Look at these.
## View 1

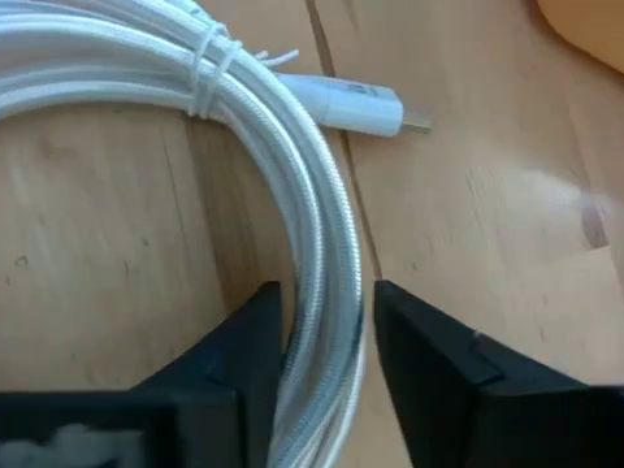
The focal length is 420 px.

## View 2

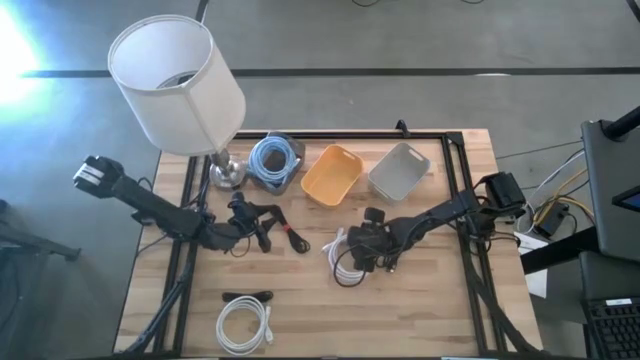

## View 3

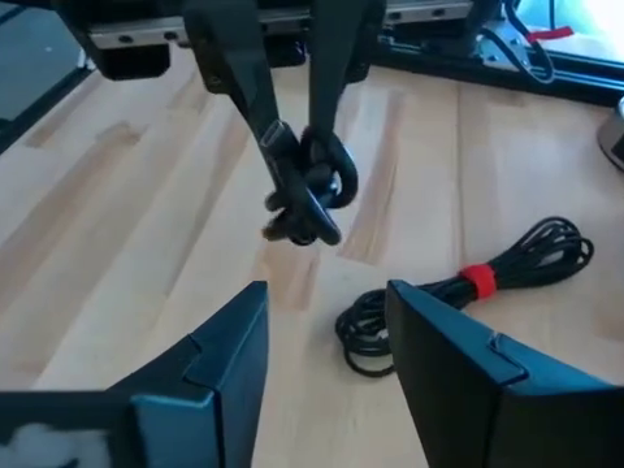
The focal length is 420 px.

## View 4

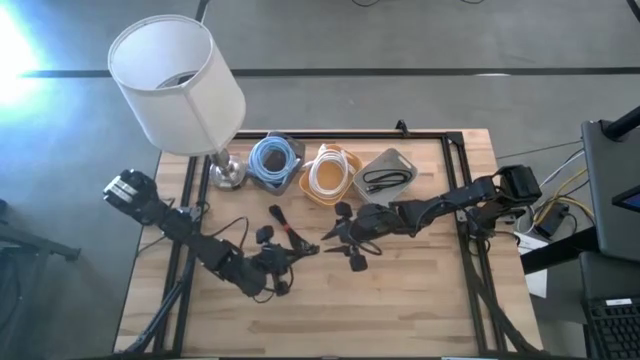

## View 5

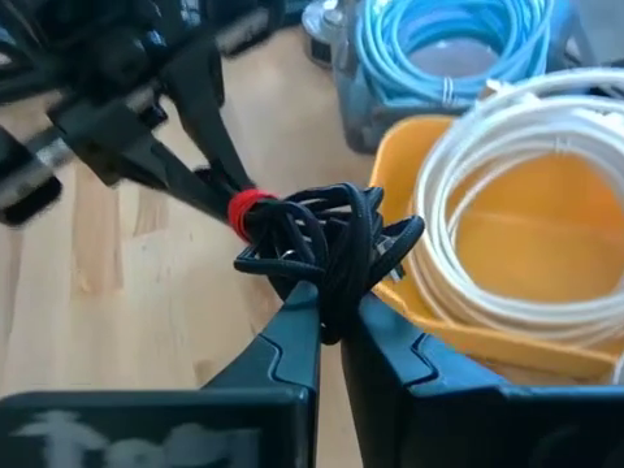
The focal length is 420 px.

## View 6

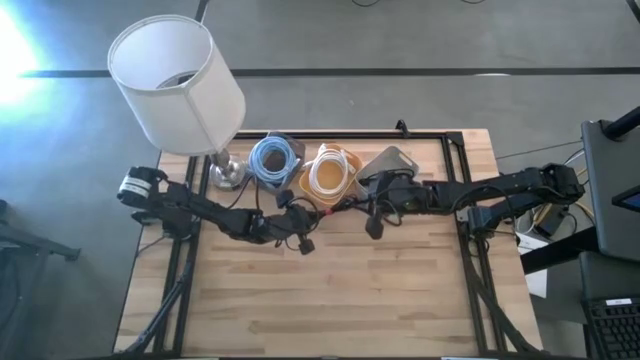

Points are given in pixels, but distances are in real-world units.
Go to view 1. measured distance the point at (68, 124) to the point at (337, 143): 0.073 m
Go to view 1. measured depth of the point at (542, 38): 0.152 m
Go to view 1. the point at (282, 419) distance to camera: 0.101 m
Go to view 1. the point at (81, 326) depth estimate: 0.101 m
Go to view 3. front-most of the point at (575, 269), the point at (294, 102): the point at (575, 269)
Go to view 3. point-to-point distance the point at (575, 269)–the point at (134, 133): 0.361 m
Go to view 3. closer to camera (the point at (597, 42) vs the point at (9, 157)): the point at (9, 157)
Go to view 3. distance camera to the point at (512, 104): 0.450 m
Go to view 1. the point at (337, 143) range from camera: 0.126 m
